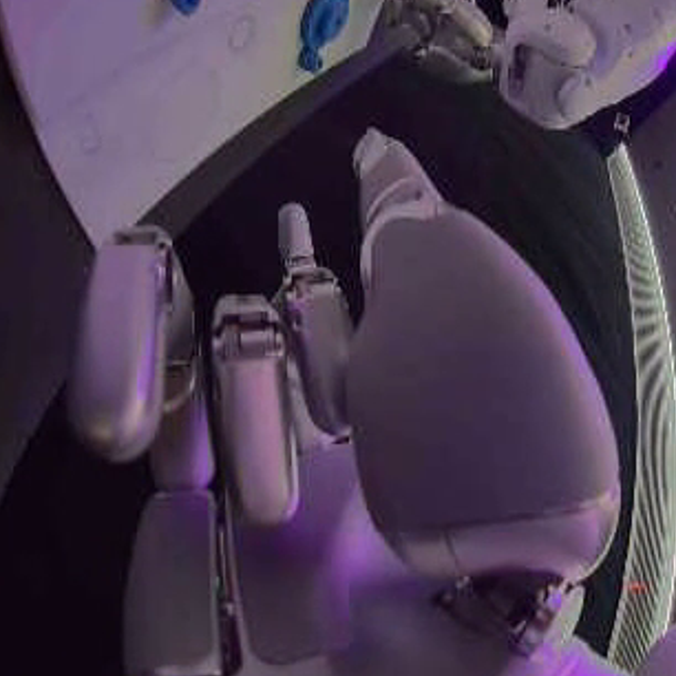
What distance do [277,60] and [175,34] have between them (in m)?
0.126

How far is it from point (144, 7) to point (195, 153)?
128 millimetres

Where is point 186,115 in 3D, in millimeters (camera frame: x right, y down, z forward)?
(-112, -119, 174)

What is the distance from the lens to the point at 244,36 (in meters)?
0.163

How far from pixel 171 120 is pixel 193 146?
0.136ft

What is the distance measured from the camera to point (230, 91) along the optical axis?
197 millimetres

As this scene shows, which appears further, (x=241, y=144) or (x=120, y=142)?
(x=241, y=144)

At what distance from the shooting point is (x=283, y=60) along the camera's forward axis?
22.4 cm

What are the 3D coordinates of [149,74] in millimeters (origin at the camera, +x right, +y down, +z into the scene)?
(-110, -109, 121)

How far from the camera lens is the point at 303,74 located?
269 millimetres

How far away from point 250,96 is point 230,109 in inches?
0.97

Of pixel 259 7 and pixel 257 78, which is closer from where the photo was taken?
pixel 259 7

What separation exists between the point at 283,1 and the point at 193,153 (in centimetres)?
12.1

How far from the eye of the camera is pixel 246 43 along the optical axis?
17.0cm

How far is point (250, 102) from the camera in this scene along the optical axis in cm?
23.0

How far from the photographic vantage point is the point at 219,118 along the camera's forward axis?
209 millimetres

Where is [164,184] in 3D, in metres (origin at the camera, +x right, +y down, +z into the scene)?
(-0.140, -0.090, 0.203)

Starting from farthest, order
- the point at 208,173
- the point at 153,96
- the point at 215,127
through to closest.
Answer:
the point at 208,173 > the point at 215,127 > the point at 153,96

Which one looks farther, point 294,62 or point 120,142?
point 294,62

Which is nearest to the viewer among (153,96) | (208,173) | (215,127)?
(153,96)

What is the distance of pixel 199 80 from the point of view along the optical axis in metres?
0.160

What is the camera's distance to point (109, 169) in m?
0.143

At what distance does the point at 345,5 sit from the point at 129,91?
0.207 m
